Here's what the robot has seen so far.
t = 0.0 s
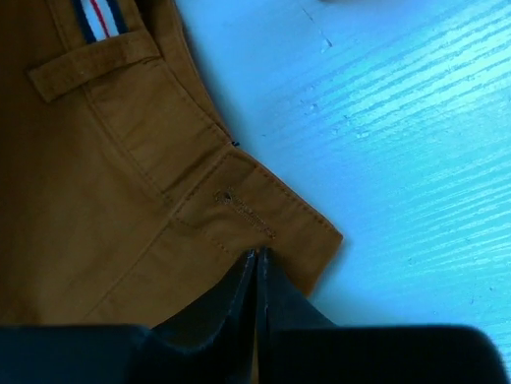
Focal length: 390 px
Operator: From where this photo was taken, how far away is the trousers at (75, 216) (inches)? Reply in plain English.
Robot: Looking through the camera, the trousers at (75, 216) are about 7.0 inches away.
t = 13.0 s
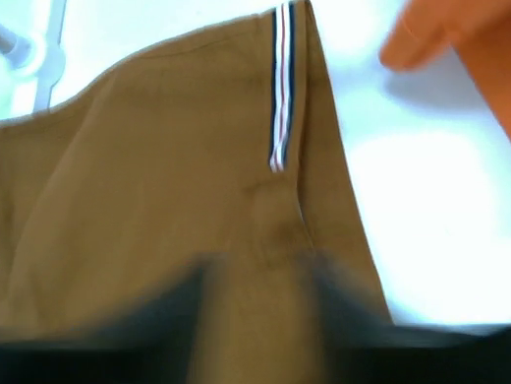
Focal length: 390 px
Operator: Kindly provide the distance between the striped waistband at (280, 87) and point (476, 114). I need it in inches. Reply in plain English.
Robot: The 3D distance between the striped waistband at (280, 87) and point (476, 114) comes to 5.7 inches.
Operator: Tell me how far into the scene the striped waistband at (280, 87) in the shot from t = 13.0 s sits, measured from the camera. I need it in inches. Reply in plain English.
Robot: The distance from the camera to the striped waistband at (280, 87) in the shot from t = 13.0 s comes out to 12.3 inches.
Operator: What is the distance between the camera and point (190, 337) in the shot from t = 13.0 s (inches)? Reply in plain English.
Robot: Along the camera's viewing axis, point (190, 337) in the shot from t = 13.0 s is 3.1 inches out.
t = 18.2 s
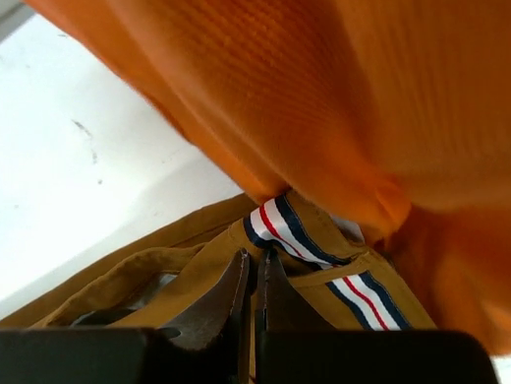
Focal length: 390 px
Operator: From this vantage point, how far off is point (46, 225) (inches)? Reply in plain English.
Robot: Seen from the camera, point (46, 225) lies at a depth of 13.3 inches.
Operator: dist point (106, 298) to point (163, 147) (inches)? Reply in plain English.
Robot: Measured point to point, point (106, 298) and point (163, 147) are 4.8 inches apart.
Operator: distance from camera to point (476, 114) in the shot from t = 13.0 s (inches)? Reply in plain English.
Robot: From where the picture was taken, point (476, 114) in the shot from t = 13.0 s is about 10.1 inches away.
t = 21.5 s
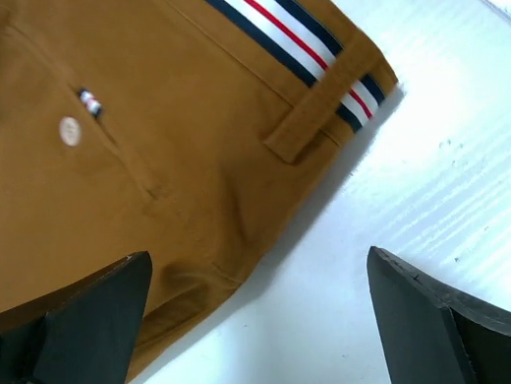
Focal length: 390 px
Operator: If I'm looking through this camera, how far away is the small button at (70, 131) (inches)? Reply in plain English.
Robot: The range from the camera to the small button at (70, 131) is 8.1 inches.
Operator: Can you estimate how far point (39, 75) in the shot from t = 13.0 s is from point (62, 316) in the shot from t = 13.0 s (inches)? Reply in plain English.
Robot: Measured point to point, point (62, 316) in the shot from t = 13.0 s and point (39, 75) in the shot from t = 13.0 s are 9.9 inches apart.
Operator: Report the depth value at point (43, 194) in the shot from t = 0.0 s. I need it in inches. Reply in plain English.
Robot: Point (43, 194) in the shot from t = 0.0 s has a depth from the camera of 7.1 inches.
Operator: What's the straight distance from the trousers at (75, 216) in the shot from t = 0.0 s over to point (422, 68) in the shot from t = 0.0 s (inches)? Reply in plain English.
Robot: The distance from the trousers at (75, 216) in the shot from t = 0.0 s to point (422, 68) in the shot from t = 0.0 s is 6.3 inches.
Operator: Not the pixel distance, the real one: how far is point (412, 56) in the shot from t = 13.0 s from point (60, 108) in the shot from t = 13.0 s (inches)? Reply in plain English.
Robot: The vector from point (412, 56) in the shot from t = 13.0 s to point (60, 108) in the shot from t = 13.0 s has a length of 13.3 inches.
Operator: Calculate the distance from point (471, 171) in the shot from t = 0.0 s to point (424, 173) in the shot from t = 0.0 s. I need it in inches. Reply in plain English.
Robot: Straight-line distance, point (471, 171) in the shot from t = 0.0 s to point (424, 173) in the shot from t = 0.0 s: 0.6 inches.
